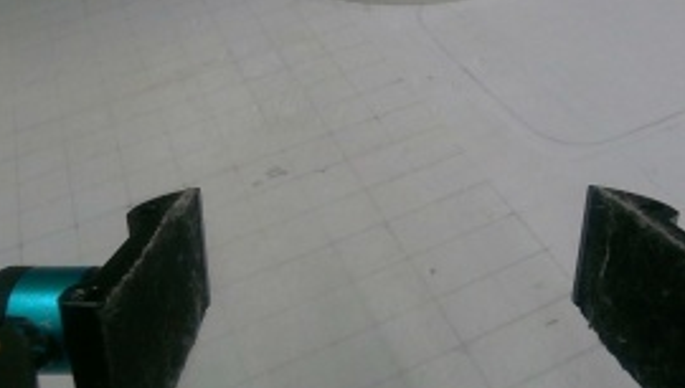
Of the surface at (21,173) and the surface at (397,19), which has the smaller depth?
Answer:
The surface at (21,173)
Distance of the surface at (115,272) relative to the surface at (242,36)?
Answer:
About 26.6 centimetres
What's the spatial distance between the surface at (397,19) and the surface at (21,173)?
Answer:
About 21.3 centimetres
Tell me the distance from the viewpoint to the surface at (640,72).
Answer:
About 27.1 centimetres
Which is at less depth: the surface at (242,36) or the surface at (115,272)?
Answer:
The surface at (115,272)
